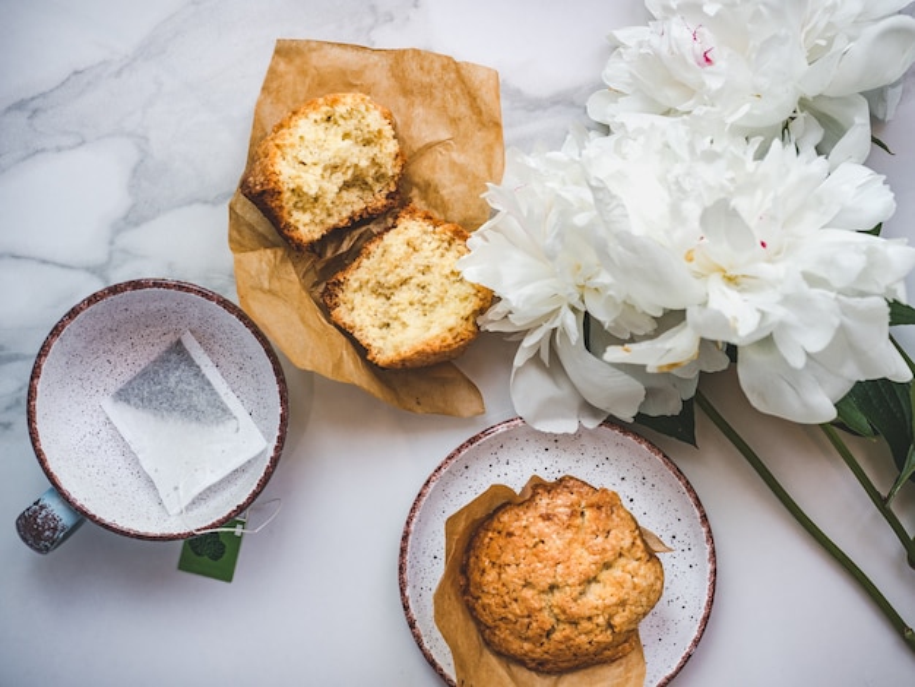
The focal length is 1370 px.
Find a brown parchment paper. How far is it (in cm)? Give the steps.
Position in the image: (430, 183)
Edges: (333, 379), (404, 51)
Span in pixels = √((404 - 333)² + (379 - 51)²) = 336 px
Actual span ≈ 14.8 cm
Distance from the camera = focal length · actual span / span in pixels = 1370 · 14.8 / 336 = 60.3 cm
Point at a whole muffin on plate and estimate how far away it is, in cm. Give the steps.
Position in the image: (562, 578)
Edges: (467, 604), (654, 553)
Span in pixels = √((654 - 467)² + (604 - 553)²) = 194 px
Actual span ≈ 8.3 cm
Distance from the camera = focal length · actual span / span in pixels = 1370 · 8.3 / 194 = 58.6 cm
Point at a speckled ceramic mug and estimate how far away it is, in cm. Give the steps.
Position in the image: (98, 443)
Edges: (31, 545), (227, 300)
Span in pixels = √((227 - 31)² + (545 - 300)²) = 314 px
Actual span ≈ 13.9 cm
Distance from the camera = focal length · actual span / span in pixels = 1370 · 13.9 / 314 = 60.6 cm
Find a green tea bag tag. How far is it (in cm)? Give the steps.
Position in the image: (214, 551)
Edges: (186, 572), (246, 521)
Span in pixels = √((246 - 186)² + (572 - 521)²) = 79 px
Actual span ≈ 3.6 cm
Distance from the camera = focal length · actual span / span in pixels = 1370 · 3.6 / 79 = 62.4 cm
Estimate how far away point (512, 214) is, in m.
0.559
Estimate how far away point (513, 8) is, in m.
0.631
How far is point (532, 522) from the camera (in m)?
0.589
